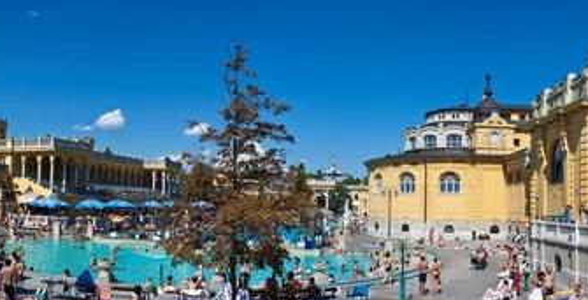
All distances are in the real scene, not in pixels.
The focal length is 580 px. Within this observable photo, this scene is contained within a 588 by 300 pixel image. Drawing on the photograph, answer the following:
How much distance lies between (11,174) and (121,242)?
3105 cm

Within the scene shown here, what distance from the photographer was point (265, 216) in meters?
13.2

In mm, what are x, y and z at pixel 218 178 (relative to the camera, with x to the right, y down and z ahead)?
(-1885, 714, 14485)

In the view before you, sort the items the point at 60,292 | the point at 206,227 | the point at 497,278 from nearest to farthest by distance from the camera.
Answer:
the point at 206,227
the point at 60,292
the point at 497,278

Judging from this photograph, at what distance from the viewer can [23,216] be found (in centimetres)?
5717

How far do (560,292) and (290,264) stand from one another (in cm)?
2019

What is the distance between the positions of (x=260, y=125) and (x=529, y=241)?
22740 millimetres

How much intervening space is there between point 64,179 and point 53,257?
109 feet

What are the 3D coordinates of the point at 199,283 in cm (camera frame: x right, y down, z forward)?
(-323, 457, 1965)

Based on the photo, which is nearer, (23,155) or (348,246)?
(348,246)

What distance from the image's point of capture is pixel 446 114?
68.1 metres

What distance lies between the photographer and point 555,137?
29.3 metres

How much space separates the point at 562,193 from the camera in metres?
28.5

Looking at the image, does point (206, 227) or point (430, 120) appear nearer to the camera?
point (206, 227)

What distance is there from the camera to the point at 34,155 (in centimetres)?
6867

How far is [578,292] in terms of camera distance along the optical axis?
1750 cm

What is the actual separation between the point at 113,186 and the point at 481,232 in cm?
5026

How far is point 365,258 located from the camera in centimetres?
3931

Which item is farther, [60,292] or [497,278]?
[497,278]

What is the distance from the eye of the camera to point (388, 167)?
55588 millimetres

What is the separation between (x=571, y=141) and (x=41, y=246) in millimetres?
36649

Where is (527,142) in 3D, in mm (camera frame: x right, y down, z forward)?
(23097, -661, 56592)

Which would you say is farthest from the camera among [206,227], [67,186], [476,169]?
[67,186]
